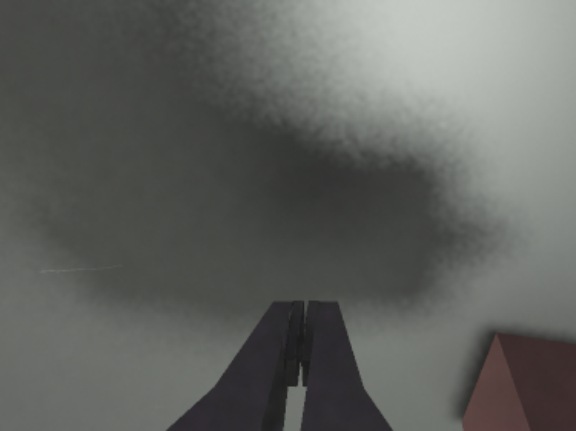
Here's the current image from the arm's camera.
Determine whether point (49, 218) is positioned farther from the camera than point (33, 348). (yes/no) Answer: no
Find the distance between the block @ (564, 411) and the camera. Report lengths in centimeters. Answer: 11.7
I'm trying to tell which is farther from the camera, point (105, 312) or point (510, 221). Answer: point (105, 312)
